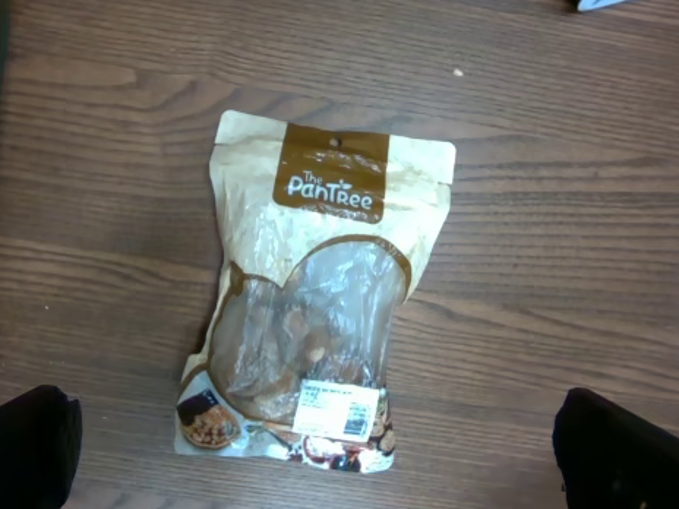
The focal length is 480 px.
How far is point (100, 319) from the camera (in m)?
0.321
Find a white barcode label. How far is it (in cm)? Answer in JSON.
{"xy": [337, 407], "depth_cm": 29.5}
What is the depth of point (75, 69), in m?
0.316
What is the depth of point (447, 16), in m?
0.332
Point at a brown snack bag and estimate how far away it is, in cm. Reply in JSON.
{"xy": [334, 196], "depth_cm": 29.8}
